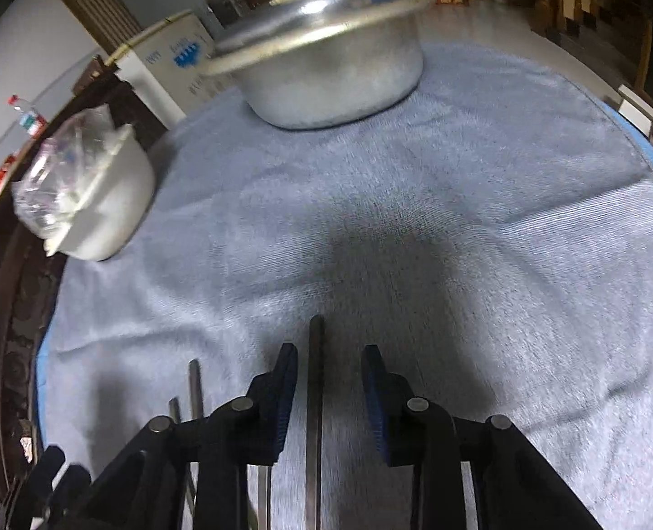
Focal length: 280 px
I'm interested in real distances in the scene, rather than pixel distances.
From the spot at [223, 246] to the spot at [432, 442] it is one hundred seventy-nine millimetres.
The Euclidean distance from the spot at [447, 223] to the spot at [399, 115] measures one hundred thirteen millimetres.
In camera coordinates, the spot at [223, 246] has a depth of one hundred ninety-two millimetres.
Seen from the camera, the spot at [268, 286] lies at a depth of one hundred sixty-three millimetres.
From the lens, the spot at [399, 115] is about one hundred ninety-seven millimetres away.
From the lens, the spot at [514, 299] is about one hundred thirteen millimetres away.
